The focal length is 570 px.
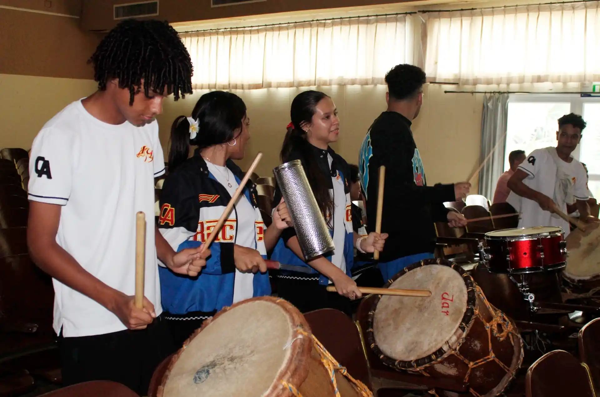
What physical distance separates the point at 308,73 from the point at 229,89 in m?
1.45

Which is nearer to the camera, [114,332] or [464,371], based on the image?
[114,332]

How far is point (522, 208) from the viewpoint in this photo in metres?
4.63

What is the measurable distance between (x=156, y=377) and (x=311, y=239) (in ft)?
2.59

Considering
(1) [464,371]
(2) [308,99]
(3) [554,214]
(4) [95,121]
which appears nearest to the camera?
(4) [95,121]

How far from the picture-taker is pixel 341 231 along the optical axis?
2.47 m

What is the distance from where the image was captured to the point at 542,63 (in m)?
6.77

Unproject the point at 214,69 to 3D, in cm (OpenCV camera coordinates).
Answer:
(-136, -205, 905)

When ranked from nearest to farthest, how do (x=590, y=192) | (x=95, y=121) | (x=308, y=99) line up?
1. (x=95, y=121)
2. (x=308, y=99)
3. (x=590, y=192)

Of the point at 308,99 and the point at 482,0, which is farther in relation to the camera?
the point at 482,0

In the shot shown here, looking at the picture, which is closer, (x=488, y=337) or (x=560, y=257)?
(x=488, y=337)

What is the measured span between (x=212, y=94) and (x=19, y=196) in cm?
281

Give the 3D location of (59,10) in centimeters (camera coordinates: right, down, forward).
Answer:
(-406, -317, 959)

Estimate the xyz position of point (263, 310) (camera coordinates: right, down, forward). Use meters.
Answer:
(-0.09, 0.27, 1.37)

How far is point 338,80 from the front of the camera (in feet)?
26.2

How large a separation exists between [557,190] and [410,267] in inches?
109

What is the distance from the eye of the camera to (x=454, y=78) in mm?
7223

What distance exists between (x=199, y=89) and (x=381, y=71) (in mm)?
3141

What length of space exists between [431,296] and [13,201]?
295 cm

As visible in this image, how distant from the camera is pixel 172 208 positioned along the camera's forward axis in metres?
1.92

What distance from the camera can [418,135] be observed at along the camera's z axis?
760 cm

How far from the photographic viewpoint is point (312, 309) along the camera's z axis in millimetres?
2445

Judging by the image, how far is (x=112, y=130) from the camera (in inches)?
61.9
